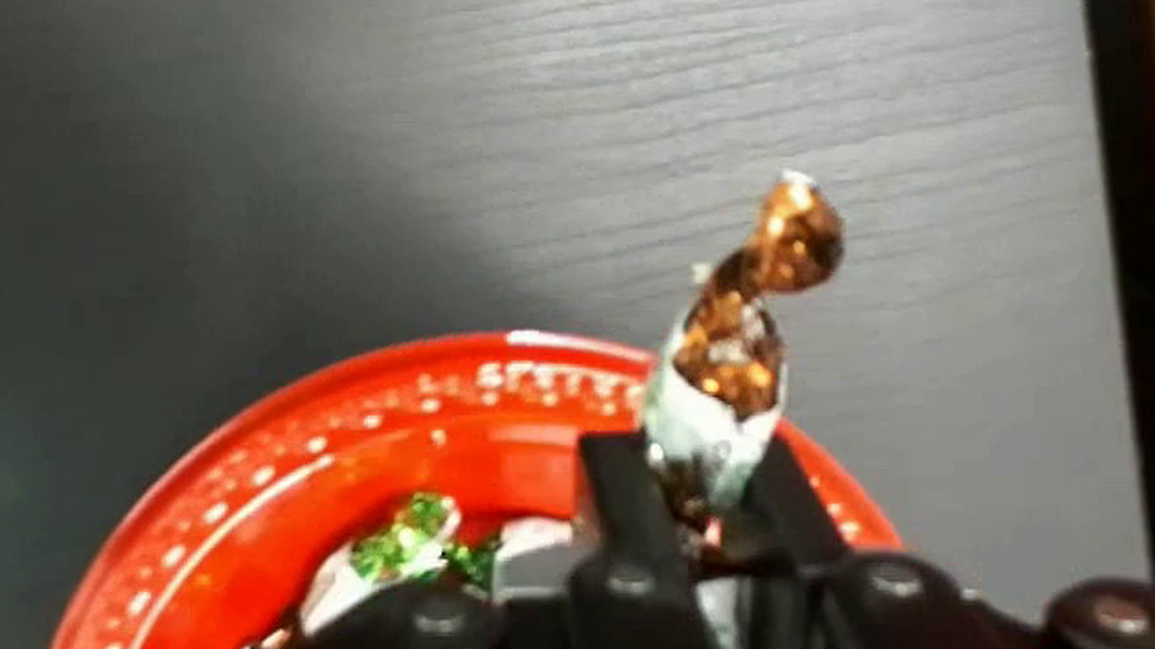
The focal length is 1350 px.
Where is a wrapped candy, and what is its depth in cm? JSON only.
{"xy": [720, 398], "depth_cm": 15.5}
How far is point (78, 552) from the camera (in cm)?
29.2
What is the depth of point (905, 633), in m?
0.119
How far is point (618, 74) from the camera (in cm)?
28.9
